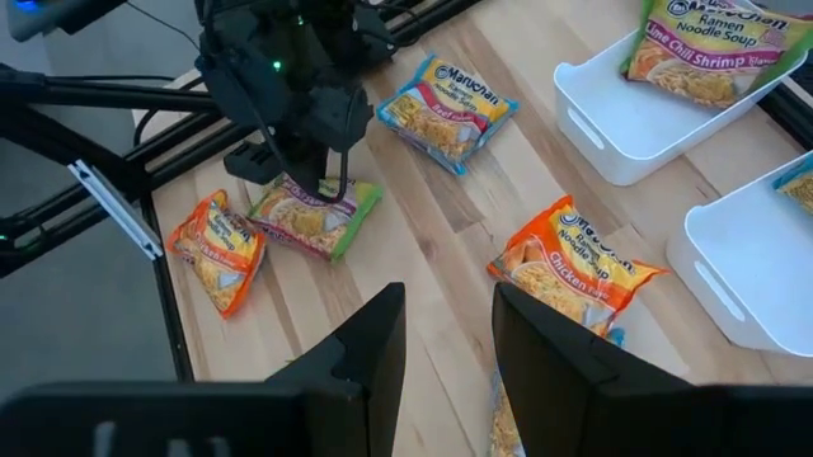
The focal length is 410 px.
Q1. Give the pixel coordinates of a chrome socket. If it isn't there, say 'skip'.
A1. skip

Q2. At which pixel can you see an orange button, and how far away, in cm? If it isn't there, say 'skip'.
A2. skip

Q3. How far ahead, along the approach direction, is the orange packet at <578, 265> from the gripper fingers in cm? If it isn't there, say 'skip'.
A3. 26.5

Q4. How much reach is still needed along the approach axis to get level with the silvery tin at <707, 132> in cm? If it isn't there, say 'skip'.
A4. skip

